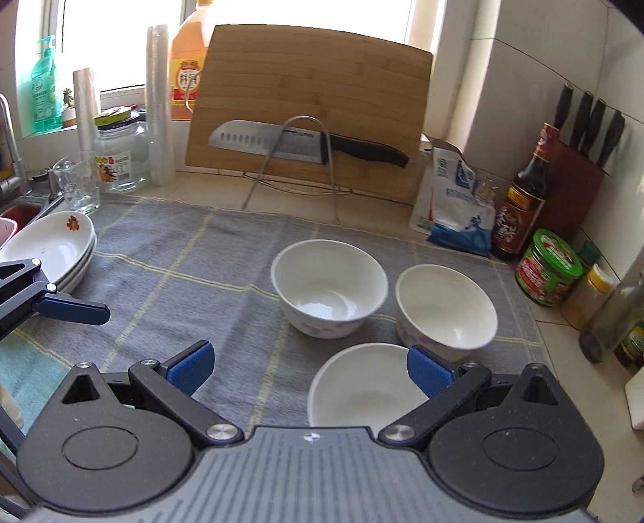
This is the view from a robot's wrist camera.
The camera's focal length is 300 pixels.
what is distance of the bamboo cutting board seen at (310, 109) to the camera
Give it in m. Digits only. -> 0.388
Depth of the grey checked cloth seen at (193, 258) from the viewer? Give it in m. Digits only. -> 0.348
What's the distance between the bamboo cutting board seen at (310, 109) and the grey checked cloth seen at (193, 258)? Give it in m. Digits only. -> 0.266
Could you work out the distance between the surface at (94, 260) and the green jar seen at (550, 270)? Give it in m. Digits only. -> 0.629
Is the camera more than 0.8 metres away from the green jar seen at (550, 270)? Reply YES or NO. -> NO
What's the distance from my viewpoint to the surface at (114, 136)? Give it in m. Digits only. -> 0.392
